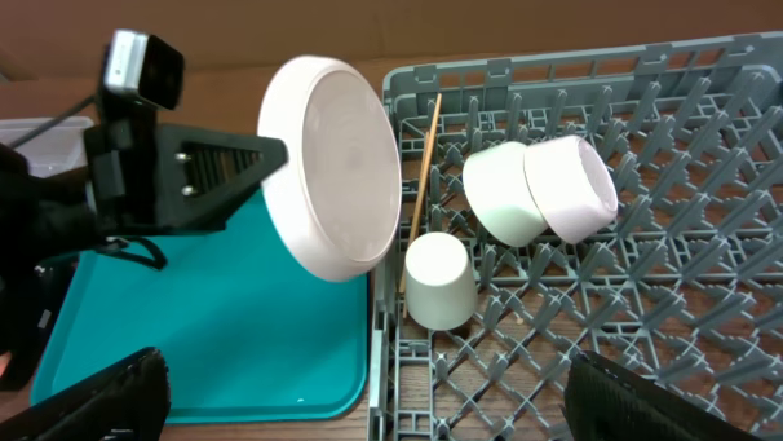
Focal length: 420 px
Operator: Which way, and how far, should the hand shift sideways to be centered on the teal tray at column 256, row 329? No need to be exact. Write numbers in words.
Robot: Left by fourteen centimetres.
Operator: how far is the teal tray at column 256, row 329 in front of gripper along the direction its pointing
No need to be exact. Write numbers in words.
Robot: Thirty-three centimetres.
